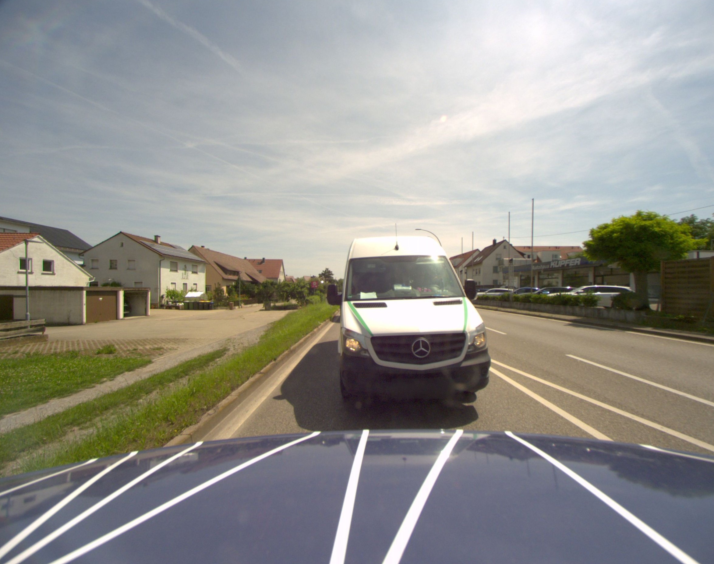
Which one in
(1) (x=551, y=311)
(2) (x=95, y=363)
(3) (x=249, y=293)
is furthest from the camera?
(3) (x=249, y=293)

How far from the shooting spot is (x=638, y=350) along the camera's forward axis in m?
6.56

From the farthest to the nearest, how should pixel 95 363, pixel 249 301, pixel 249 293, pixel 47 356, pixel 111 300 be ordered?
pixel 249 293 > pixel 249 301 > pixel 111 300 > pixel 47 356 > pixel 95 363

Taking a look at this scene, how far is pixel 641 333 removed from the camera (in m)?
8.28

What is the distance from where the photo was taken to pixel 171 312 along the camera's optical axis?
30896mm

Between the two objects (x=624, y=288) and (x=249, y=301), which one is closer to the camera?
(x=624, y=288)

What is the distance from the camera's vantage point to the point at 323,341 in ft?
29.8

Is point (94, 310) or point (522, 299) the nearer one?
point (522, 299)

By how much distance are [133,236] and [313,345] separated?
38738mm

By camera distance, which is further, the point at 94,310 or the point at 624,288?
the point at 94,310

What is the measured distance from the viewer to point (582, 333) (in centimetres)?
921

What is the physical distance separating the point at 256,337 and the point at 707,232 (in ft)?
176

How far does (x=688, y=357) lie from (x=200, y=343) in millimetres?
15136

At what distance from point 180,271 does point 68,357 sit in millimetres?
33008

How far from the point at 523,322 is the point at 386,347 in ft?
40.2

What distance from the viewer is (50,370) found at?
7341mm

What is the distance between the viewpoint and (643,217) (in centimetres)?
1043

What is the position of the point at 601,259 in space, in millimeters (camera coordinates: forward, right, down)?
(11413, 10369, -924)

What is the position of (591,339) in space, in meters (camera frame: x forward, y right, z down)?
(8.10, 7.13, 1.75)

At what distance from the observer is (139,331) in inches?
624

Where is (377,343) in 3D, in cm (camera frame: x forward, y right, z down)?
(314, 24, 70)

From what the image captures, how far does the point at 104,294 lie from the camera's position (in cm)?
2074

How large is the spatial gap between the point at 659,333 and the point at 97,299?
3004 centimetres
